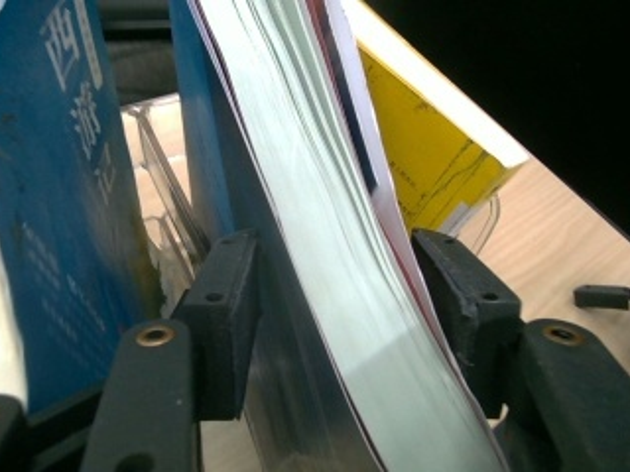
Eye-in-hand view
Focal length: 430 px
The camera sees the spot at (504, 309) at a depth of 3 inches.
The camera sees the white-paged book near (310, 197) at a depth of 4 inches.
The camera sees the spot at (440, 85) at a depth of 6 inches.
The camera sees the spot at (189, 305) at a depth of 3 inches.
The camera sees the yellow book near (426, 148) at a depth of 6 inches.
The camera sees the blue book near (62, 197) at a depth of 5 inches.
